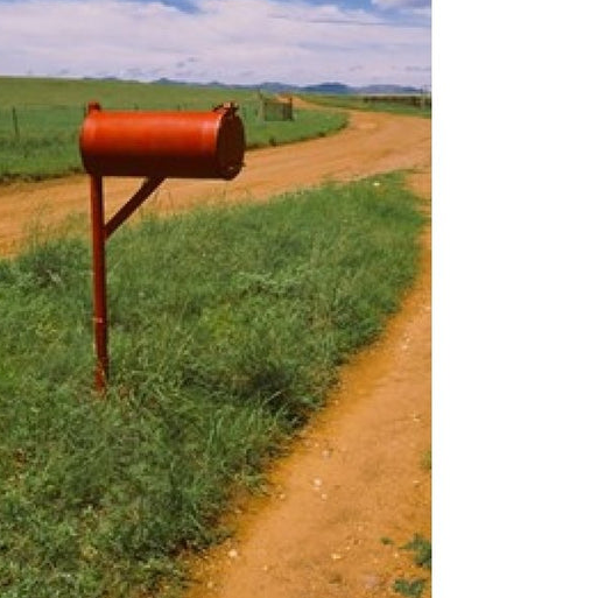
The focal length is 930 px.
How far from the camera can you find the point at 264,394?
412 centimetres

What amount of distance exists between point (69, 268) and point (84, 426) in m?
2.22

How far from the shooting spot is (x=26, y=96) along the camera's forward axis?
40.3 meters

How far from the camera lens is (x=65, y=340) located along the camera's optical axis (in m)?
4.32

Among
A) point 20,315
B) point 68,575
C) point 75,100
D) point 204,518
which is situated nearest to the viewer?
point 68,575

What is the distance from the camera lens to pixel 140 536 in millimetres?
2922

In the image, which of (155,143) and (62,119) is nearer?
(155,143)

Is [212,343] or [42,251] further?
[42,251]

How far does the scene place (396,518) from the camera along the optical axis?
333cm

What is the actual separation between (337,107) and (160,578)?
1664 inches

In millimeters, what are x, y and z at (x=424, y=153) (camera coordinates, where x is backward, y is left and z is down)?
(-18469, -2439, -2845)

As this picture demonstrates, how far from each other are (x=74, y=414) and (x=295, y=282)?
231cm

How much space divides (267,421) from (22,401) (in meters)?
1.01

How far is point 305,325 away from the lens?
16.6ft

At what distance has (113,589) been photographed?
272cm

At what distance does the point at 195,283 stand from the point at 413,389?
1.53 metres

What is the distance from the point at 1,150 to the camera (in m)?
14.8

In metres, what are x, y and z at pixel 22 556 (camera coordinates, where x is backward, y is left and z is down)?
(-2.77, 0.85, 0.79)

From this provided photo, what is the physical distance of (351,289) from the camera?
18.7ft

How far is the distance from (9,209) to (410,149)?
463 inches

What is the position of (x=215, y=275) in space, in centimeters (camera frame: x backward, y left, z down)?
(-569, 52, -14)

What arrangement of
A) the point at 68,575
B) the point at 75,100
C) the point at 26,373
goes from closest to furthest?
the point at 68,575, the point at 26,373, the point at 75,100
